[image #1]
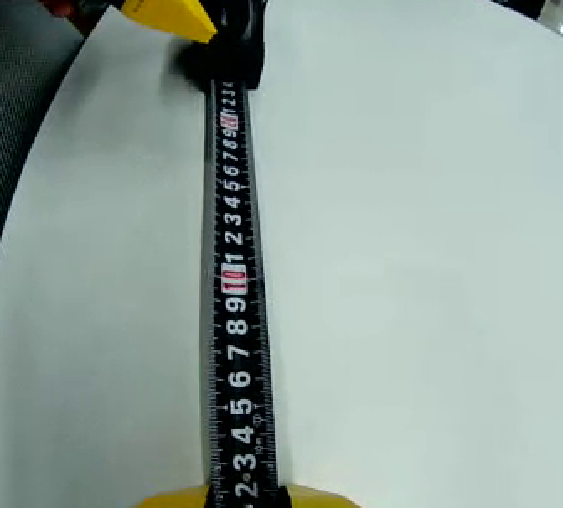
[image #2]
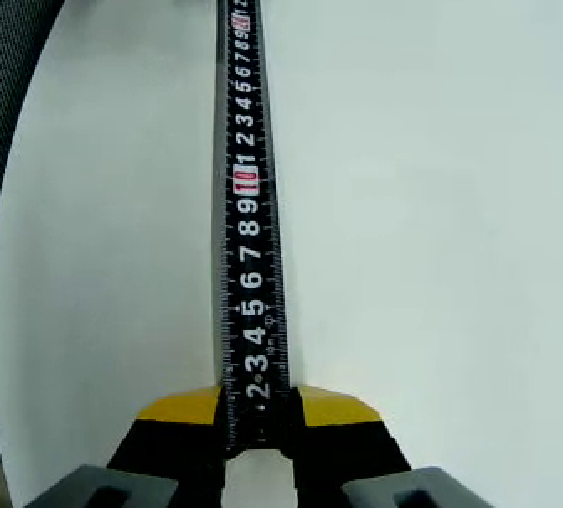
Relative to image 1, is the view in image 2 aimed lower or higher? Lower
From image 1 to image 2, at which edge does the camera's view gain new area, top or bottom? Bottom
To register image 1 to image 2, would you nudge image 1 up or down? Up
